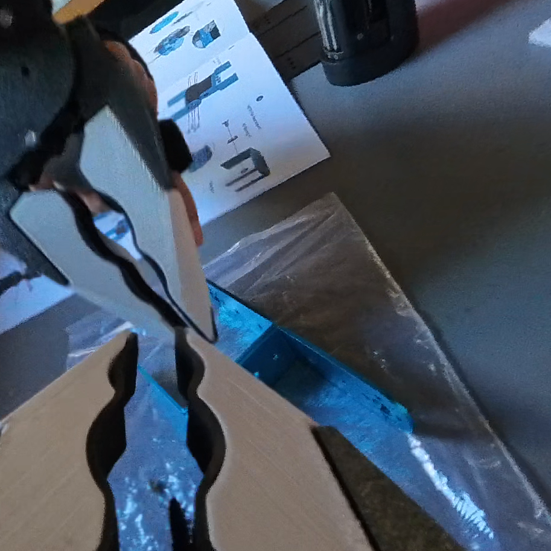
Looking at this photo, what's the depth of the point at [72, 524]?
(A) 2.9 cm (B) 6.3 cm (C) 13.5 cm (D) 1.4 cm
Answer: (B) 6.3 cm
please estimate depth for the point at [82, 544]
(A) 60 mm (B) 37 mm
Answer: (A) 60 mm
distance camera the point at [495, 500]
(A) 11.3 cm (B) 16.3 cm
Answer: (B) 16.3 cm
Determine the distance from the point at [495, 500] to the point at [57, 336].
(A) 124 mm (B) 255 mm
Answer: (B) 255 mm
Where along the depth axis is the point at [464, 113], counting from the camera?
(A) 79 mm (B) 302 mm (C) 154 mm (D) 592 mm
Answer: (B) 302 mm
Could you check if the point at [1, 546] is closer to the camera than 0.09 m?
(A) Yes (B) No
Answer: (A) Yes
